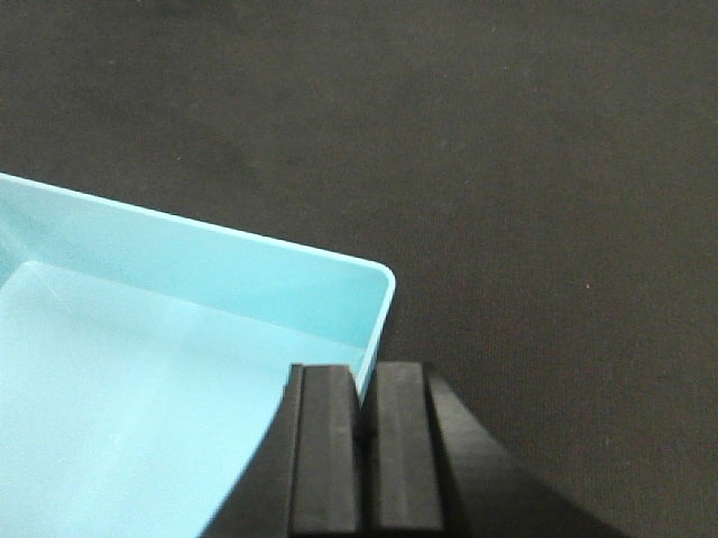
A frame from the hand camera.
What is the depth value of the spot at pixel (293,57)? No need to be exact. 63 centimeters
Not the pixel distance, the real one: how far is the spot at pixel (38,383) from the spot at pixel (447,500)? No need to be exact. 41 centimeters
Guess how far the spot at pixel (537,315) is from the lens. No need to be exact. 43 centimeters
